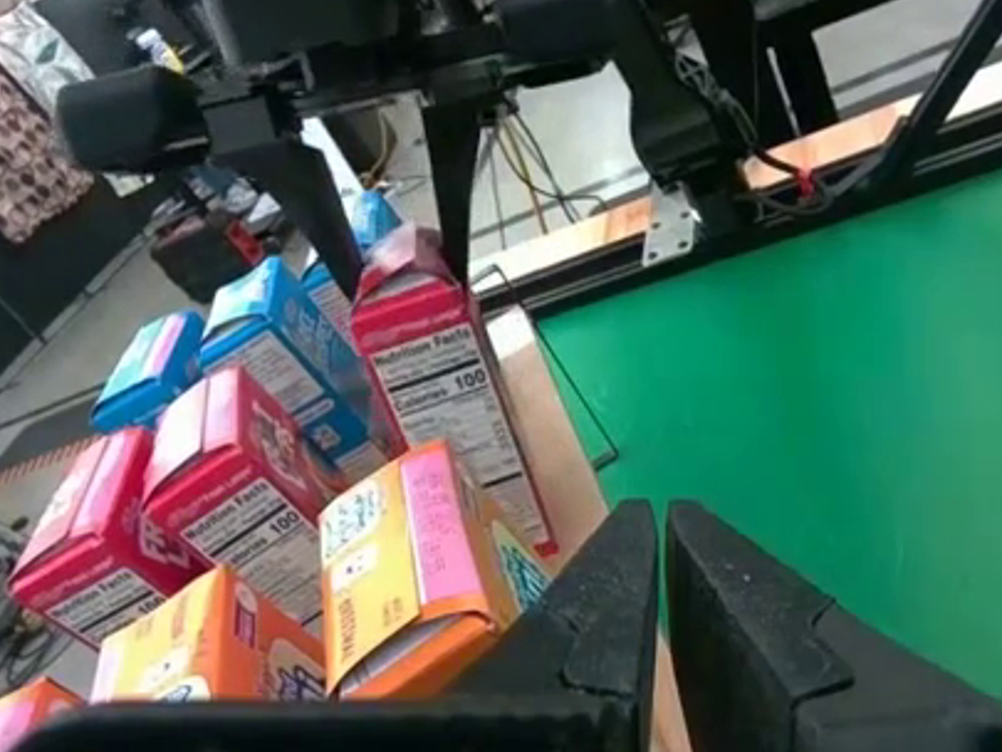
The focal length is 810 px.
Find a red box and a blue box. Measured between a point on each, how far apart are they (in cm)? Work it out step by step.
Red box: at (421, 337), depth ~ 27.9 cm
Blue box: at (152, 377), depth ~ 37.1 cm
Difference in the image plane ~ 14.5 cm
Depth difference = 37.1 - 27.9 = 9.2 cm
Total distance = sqrt(difference in the image plane**2 + depth difference**2) = sqrt(14.5**2 + 9.2**2) = 17.2 cm
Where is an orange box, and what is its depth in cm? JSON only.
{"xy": [218, 646], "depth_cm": 19.8}
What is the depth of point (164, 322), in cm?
42.1
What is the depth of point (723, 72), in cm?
104.8
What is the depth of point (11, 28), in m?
5.005
